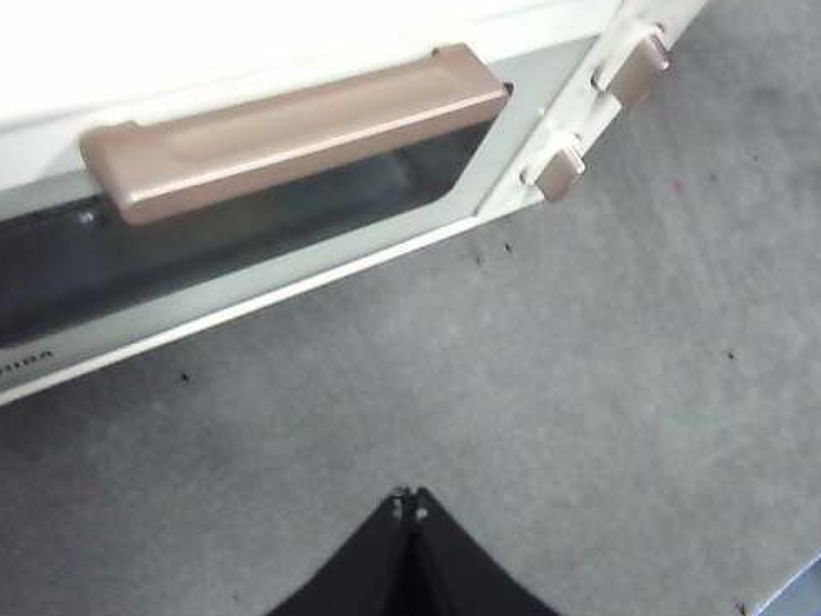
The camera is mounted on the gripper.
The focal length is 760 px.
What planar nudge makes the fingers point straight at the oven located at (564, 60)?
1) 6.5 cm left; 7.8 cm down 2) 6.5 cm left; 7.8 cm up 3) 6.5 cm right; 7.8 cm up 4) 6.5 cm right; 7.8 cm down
3
